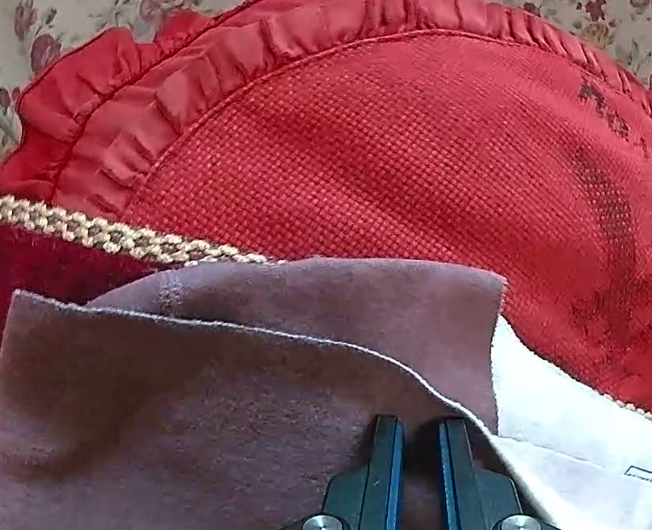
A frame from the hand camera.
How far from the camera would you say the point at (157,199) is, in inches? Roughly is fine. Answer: 6
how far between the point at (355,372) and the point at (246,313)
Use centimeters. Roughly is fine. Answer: 3
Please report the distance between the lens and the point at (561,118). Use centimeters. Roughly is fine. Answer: 16
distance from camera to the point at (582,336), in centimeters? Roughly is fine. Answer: 16
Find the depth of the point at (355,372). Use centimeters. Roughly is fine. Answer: 11
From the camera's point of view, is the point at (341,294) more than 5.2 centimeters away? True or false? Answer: true
